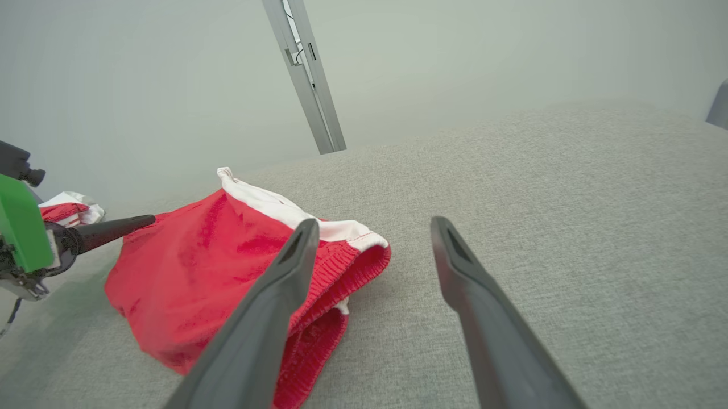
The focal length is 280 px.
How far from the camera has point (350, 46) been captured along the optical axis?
60.8cm

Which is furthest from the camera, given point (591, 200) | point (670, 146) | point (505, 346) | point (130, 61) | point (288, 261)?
point (130, 61)

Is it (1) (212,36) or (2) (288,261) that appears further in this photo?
(1) (212,36)

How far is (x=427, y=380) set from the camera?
0.501 ft

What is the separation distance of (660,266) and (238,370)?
23.8 cm

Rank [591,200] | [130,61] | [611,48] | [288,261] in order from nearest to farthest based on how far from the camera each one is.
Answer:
[288,261] → [591,200] → [611,48] → [130,61]

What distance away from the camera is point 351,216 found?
0.900 feet

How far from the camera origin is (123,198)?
2.839 ft

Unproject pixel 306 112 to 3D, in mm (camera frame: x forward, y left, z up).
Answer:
(697, 141, 226)

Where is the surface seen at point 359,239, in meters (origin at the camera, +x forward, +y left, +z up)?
(0.168, 0.003, -0.022)

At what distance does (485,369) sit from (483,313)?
0.012 m

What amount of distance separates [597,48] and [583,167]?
0.533 metres

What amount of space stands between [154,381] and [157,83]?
0.719m

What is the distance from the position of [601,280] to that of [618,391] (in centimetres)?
6.4

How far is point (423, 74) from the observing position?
0.635 metres

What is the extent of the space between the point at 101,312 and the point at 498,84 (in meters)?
0.776

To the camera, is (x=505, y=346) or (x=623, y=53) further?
(x=623, y=53)

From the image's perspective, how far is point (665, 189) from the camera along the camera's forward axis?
0.707 ft

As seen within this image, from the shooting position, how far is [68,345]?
0.763ft

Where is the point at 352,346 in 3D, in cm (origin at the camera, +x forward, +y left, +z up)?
(17.6, 0.7, -9.0)

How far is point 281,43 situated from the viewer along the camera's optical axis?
60.9 centimetres

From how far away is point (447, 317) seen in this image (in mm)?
176

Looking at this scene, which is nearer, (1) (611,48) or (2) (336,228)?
(2) (336,228)
